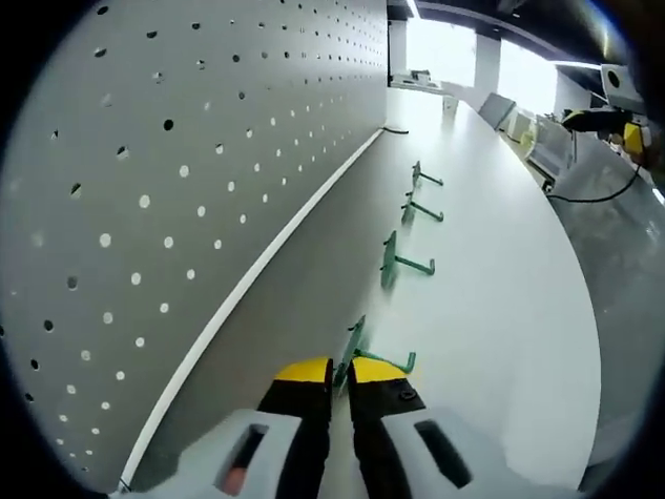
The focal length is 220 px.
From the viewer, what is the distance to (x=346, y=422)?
94 mm

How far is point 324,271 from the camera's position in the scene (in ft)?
0.56

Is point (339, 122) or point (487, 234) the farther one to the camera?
point (339, 122)

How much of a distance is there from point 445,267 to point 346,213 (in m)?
0.11

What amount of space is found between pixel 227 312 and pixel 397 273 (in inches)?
5.12

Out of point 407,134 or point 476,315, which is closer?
point 476,315

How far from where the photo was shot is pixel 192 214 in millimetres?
102

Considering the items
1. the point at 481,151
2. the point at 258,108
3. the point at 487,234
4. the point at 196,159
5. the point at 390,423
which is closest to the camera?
the point at 390,423

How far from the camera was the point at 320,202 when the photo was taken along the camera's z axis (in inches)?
9.27

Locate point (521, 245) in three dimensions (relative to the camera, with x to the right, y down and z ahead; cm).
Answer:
(20.5, -0.6, 17.7)

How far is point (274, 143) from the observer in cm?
14.7

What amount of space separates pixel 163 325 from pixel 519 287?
0.27 meters

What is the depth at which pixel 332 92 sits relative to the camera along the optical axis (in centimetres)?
19.4

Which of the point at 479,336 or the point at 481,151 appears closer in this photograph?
the point at 479,336

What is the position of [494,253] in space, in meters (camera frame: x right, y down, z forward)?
(0.154, 0.003, 0.172)

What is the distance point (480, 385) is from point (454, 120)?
79.6cm

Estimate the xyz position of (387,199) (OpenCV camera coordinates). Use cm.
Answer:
(6.0, -5.5, 23.5)

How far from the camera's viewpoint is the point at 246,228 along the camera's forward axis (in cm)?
14.8

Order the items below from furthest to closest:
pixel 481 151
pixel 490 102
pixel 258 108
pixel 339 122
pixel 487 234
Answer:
pixel 490 102 → pixel 481 151 → pixel 339 122 → pixel 487 234 → pixel 258 108

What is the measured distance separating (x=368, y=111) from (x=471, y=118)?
2.374ft

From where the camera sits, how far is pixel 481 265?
6.44 inches

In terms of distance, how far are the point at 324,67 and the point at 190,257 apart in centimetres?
20.2

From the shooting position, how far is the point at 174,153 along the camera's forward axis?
7.9 cm
